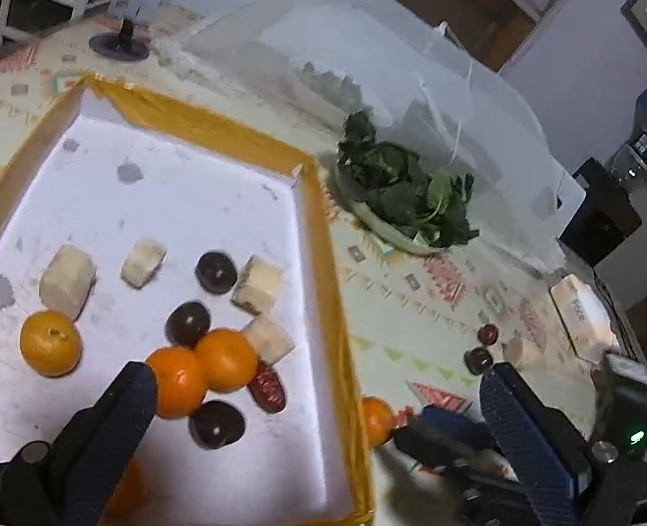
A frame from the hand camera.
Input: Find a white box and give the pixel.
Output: (577, 310)
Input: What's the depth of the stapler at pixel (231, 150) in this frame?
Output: I can't spot any stapler.
